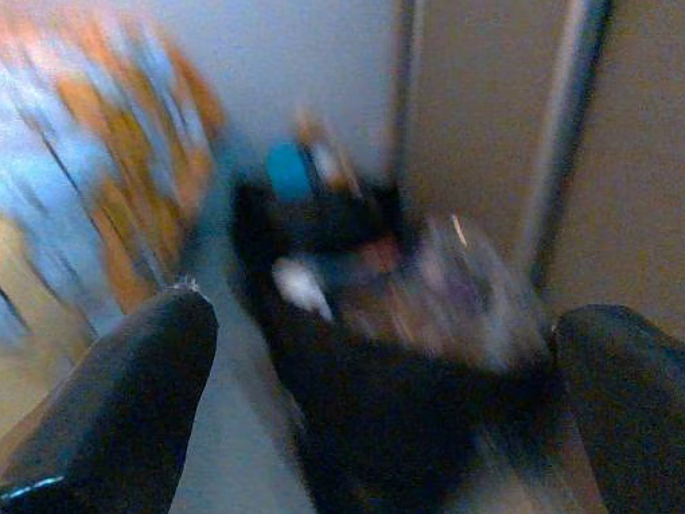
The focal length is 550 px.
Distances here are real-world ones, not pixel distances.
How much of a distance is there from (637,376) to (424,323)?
735 millimetres

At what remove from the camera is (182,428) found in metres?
0.08

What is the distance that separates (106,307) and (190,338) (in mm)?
505

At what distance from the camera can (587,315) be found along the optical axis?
0.313ft

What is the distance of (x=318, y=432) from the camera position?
2.766 ft

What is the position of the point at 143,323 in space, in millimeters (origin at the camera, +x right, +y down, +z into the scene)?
(-31, 10, 84)

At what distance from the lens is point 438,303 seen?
83.0 cm

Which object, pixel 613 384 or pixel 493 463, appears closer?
pixel 613 384

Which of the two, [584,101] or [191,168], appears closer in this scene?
[584,101]

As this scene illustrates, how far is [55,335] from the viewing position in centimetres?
43.9

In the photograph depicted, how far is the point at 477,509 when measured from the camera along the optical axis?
88.8 centimetres

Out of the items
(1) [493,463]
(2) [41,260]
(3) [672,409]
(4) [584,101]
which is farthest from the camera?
(1) [493,463]

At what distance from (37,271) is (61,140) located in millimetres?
212

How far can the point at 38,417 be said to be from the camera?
0.210ft

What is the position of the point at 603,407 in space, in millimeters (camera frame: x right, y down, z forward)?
(41, 24, 86)

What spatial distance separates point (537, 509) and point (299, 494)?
1.286 ft

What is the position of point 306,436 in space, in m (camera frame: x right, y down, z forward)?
(-0.058, 0.285, 0.863)

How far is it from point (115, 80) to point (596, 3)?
2.283 ft

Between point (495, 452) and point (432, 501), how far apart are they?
0.20 meters

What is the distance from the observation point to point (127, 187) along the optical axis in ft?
2.31

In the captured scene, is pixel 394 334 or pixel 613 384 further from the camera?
pixel 394 334

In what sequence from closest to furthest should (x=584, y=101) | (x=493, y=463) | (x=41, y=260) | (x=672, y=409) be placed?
1. (x=672, y=409)
2. (x=41, y=260)
3. (x=584, y=101)
4. (x=493, y=463)

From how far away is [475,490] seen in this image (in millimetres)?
916
